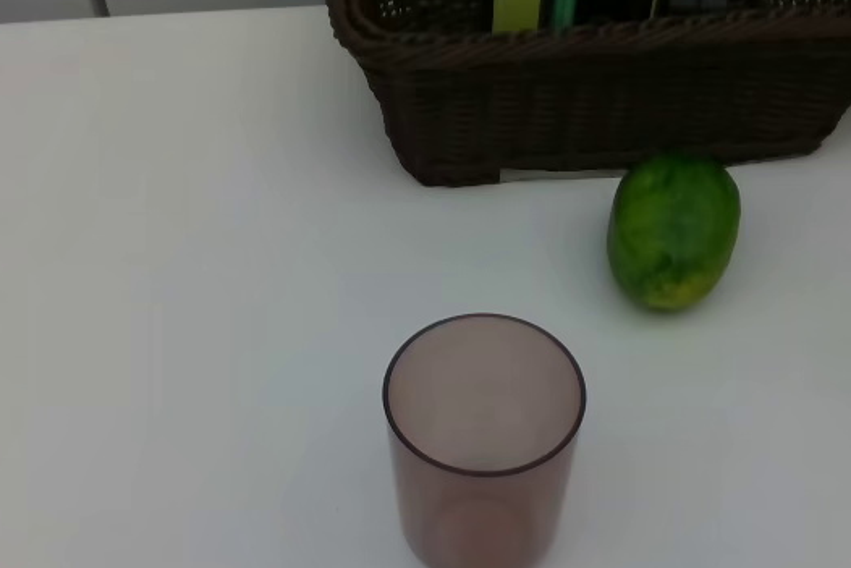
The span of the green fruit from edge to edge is 5.8 cm.
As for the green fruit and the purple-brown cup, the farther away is the green fruit.
